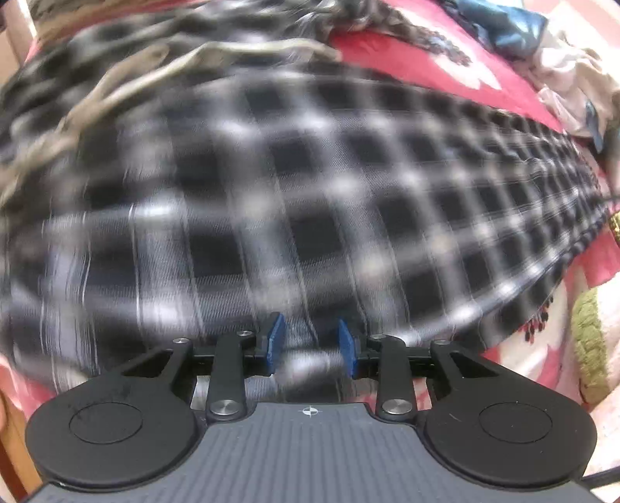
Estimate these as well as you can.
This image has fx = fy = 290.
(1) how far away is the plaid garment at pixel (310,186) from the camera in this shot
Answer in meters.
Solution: 0.163m
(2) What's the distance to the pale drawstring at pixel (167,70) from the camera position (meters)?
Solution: 0.157m
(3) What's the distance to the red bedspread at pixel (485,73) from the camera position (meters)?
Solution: 0.324m
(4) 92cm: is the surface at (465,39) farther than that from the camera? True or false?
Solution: false
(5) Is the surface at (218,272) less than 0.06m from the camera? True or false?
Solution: false
